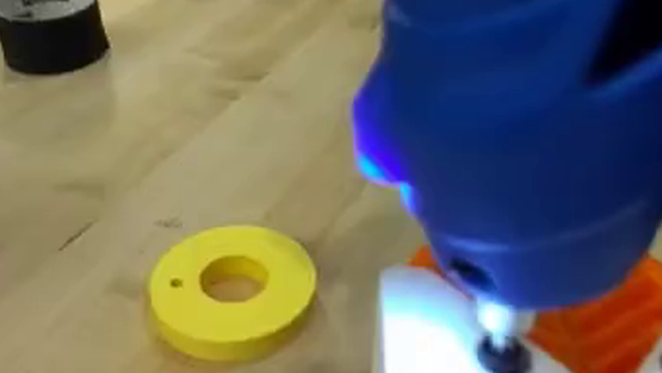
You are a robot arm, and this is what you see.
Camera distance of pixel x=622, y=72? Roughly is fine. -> 4 inches.
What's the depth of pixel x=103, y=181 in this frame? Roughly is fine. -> 19 inches.
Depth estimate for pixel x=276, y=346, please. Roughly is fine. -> 14 inches.
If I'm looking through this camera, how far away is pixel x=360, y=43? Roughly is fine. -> 26 inches.
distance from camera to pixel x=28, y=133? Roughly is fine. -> 21 inches.
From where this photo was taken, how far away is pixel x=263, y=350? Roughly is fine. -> 14 inches.
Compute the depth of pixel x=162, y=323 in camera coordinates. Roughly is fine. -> 14 inches.
